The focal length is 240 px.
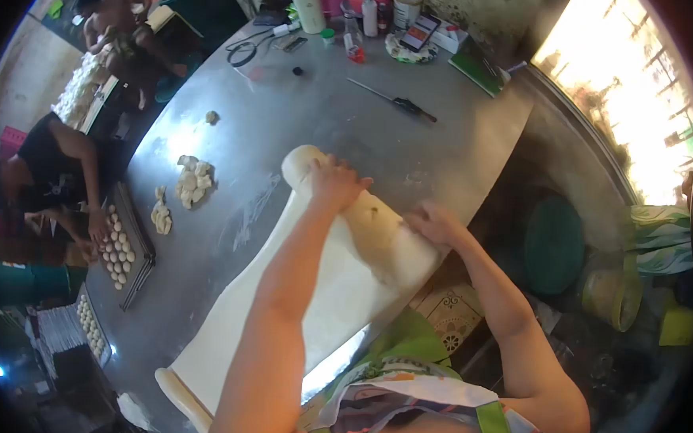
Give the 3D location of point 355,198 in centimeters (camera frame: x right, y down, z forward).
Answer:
(1.9, -3.8, 52.4)

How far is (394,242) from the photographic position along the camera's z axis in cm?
49.3

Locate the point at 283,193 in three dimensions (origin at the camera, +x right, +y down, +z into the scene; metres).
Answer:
(-0.170, -0.062, 0.641)

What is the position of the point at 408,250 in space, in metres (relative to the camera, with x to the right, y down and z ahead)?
(0.126, 0.067, 0.478)

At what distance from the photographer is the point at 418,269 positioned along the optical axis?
1.493 feet

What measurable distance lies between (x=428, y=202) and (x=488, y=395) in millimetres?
444

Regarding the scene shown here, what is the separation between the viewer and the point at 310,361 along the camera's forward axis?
21.43 inches

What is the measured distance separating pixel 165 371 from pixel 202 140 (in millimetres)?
859

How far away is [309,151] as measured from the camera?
1.797 ft

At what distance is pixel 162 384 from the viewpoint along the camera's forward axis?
0.53 meters

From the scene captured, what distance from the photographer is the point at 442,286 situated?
135.5cm

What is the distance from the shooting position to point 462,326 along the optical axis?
132.8 centimetres

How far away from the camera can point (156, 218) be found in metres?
0.64

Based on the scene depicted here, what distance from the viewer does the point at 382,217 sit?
1.693ft
